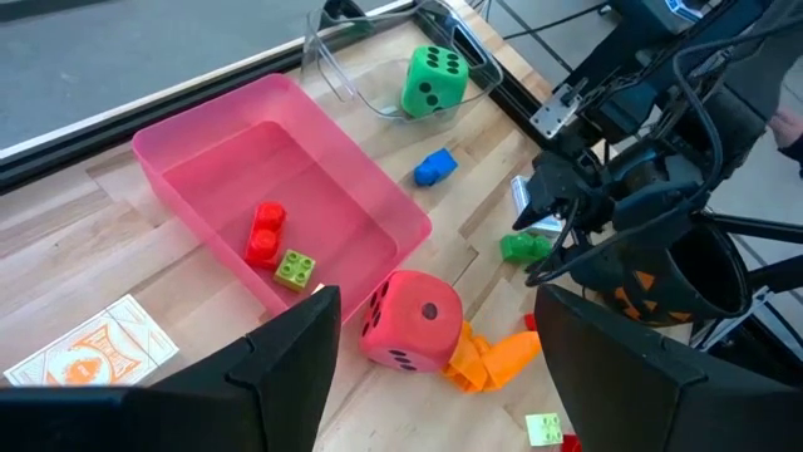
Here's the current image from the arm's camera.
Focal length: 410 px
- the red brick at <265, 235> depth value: 0.40 metres
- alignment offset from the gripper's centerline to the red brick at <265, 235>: left by 0.15 metres, down by 0.09 metres
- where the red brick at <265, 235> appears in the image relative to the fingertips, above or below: above
